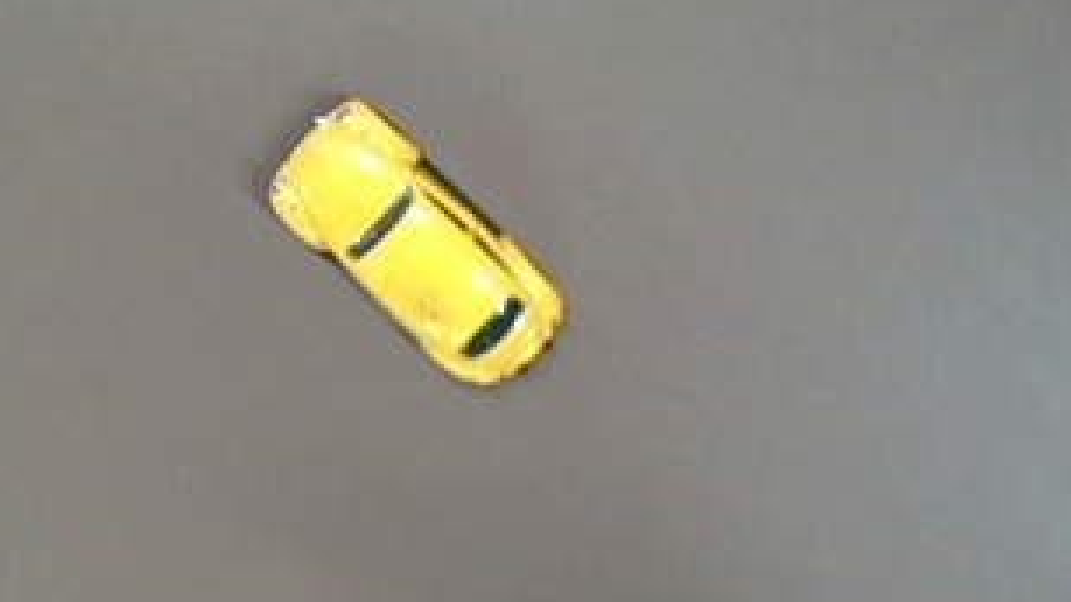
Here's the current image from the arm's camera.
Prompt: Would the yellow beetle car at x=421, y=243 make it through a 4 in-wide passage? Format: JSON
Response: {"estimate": true}

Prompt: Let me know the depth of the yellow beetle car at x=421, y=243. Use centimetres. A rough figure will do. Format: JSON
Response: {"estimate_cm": 43}

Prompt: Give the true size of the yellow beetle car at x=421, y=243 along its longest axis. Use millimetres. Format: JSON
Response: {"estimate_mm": 107}

